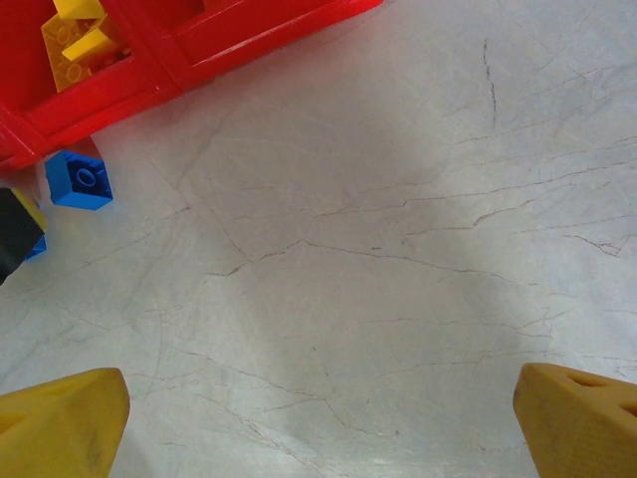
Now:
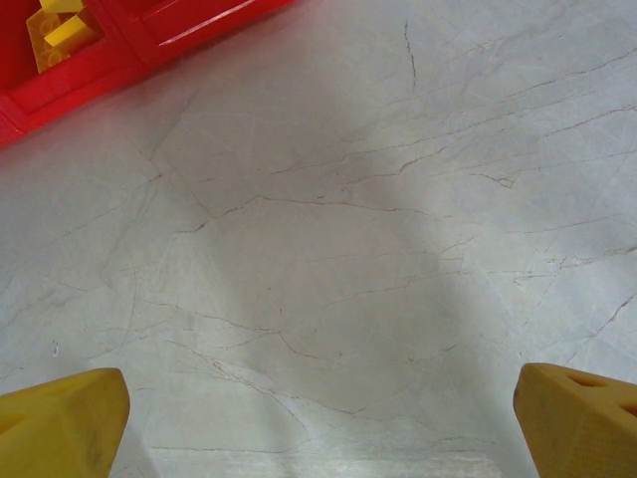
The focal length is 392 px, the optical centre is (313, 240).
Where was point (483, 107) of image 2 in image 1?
[582, 153]
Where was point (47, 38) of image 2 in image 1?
[65, 52]
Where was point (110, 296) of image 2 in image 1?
[135, 338]
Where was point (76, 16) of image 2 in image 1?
[97, 28]
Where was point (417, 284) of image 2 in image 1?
[492, 361]
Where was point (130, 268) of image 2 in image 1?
[156, 309]
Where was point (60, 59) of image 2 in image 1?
[80, 73]
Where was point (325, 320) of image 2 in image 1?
[380, 391]
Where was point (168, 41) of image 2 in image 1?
[204, 61]
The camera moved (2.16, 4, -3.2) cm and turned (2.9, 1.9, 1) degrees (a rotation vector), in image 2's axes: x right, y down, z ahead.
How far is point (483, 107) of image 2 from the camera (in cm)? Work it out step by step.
In image 1: (582, 153)
Lens distortion: small
With the camera's turn undone = (582, 153) rotated by (-2.9, -1.9, -1) degrees = (559, 171)
Parallax in x = 559 - 483 = 76 px
Pixels from centre = 559 - 313 = 246 px
Depth = (focal length * move right - pixels from centre * move ahead) / parallax = (392 * 2.16 - 246 * (-3.2)) / 76 = (846.72 - (-787.2)) / 76 = 1633.92 / 76 = 21.5 cm
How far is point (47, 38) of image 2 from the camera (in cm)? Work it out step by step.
In image 1: (65, 52)
Lens distortion: small
With the camera's turn undone = (65, 52) rotated by (-2.9, -1.9, -1) degrees = (49, 76)
Parallax in y = 76 - 38 = 38 px
Pixels from centre = 76 - 240 = -164 px
Depth = (focal length * move down - pixels from centre * move ahead) / parallax = (392 * 4 - (-164) * (-3.2)) / 38 = (1568 - 524.8) / 38 = 1043.2 / 38 = 27.5 cm
